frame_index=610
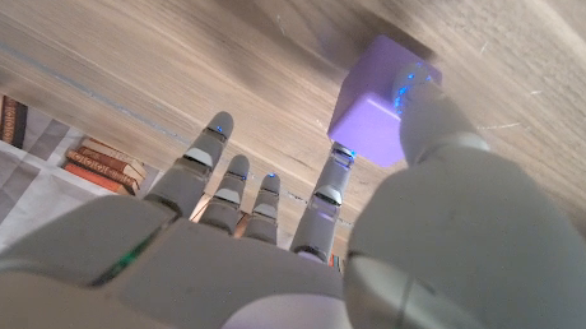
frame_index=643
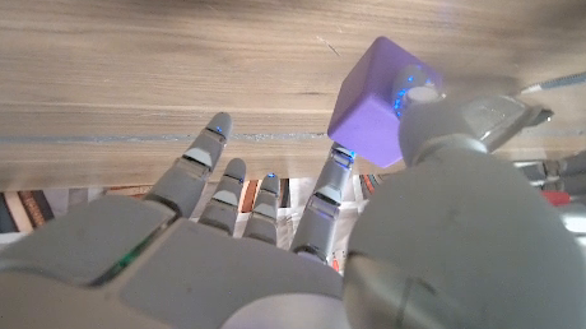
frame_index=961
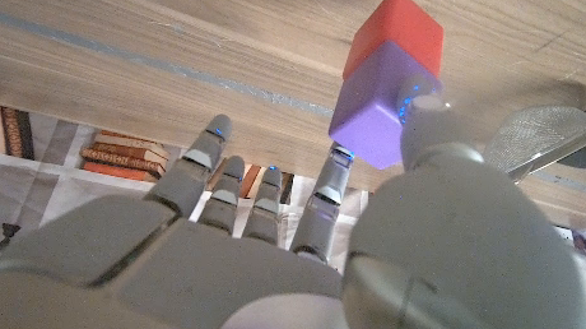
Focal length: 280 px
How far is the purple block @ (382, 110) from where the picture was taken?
0.124 m

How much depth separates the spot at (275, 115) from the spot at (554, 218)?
0.276 m

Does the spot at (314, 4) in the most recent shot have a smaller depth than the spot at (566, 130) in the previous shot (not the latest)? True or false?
true

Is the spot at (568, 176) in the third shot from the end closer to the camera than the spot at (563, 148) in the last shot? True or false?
true

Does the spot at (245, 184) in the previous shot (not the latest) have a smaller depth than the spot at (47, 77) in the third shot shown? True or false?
false

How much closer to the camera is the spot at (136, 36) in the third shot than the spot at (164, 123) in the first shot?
0.066 m

